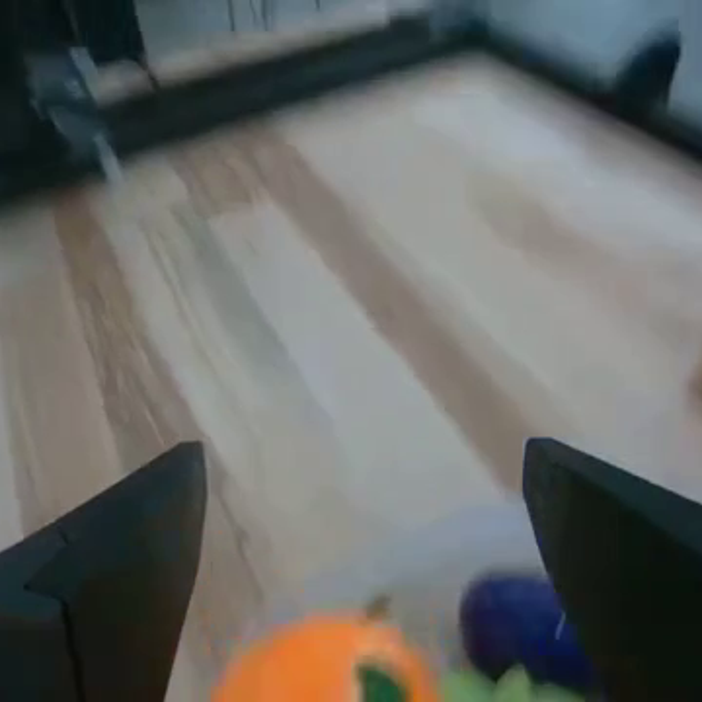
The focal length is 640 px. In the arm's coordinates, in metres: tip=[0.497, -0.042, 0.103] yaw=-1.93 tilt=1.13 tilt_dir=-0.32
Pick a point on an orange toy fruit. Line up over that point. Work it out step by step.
Orange toy fruit: pixel (336, 660)
Spot straight below the gripper: (376, 689)
Error right in the image ≈ -0.009 m
Error up in the image ≈ -0.019 m (measured parallel to the ground, though from here the point appears above the landing spot)
Image right, in the arm's axes = (cos(yaw), sin(yaw)) = (cos(-1.93), sin(-1.93)) = (-0.352, -0.936)
Image up, in the arm's axes = (-sin(yaw), cos(yaw)) = (0.936, -0.352)
Move = error right × image right + error up × image up = -0.009 × (-0.352, -0.936) + (-0.019) × (0.936, -0.352) = (-0.015, 0.015) m
Target = tip + move = (0.497, -0.042) + (-0.015, 0.015) = (0.482, -0.027) m
Length of the move = √((-0.015)² + 0.015²) = 0.021 m
Lined up to begin with (within 0.02 m)? 0.021 ≥ 0.02, so no
